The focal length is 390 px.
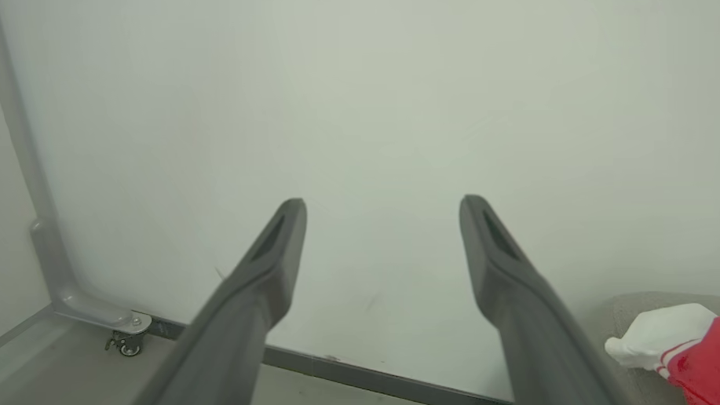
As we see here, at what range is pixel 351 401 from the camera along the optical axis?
64.3 centimetres

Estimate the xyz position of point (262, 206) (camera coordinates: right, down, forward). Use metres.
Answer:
(-0.141, 0.006, 0.568)

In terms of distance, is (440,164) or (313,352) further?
(313,352)

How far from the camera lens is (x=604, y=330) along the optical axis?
0.382 meters

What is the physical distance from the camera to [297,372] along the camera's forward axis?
2.264 ft

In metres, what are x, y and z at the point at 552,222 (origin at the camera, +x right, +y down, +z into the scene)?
(0.229, 0.024, 0.462)

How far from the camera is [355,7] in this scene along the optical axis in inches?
16.53

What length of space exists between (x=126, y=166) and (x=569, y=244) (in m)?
0.645

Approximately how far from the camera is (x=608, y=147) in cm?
41.0

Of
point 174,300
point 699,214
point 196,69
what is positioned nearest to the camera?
point 699,214

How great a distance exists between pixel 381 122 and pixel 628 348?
0.325 meters

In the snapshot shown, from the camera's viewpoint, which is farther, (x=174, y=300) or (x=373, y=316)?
(x=174, y=300)

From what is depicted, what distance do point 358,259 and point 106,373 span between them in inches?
20.00

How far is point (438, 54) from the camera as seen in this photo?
41.7cm

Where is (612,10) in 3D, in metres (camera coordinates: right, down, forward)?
(0.241, -0.183, 0.358)

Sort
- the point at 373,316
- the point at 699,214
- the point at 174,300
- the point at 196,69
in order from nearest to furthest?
the point at 699,214 → the point at 196,69 → the point at 373,316 → the point at 174,300

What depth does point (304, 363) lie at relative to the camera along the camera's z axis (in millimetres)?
680

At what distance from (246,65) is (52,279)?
0.558 meters

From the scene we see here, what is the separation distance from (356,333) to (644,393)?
15.72 inches

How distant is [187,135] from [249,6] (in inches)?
8.04

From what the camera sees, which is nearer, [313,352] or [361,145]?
[361,145]

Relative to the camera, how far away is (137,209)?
0.637 metres

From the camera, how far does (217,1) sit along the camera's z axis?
17.99 inches
